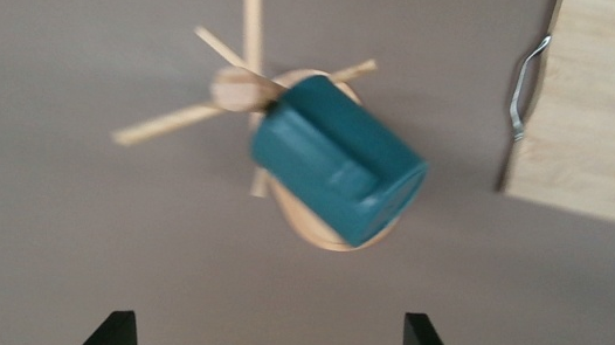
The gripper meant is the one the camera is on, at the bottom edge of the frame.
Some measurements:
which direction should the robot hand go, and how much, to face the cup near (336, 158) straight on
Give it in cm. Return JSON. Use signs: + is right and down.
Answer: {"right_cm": 3.2, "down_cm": -6.0}
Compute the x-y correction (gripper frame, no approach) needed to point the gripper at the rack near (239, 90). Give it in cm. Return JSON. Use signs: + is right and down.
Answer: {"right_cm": -2.1, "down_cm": -9.7}
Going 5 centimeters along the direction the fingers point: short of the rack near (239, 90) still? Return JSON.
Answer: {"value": true}
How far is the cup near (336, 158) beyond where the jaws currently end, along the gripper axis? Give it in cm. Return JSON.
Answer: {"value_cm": 9.9}
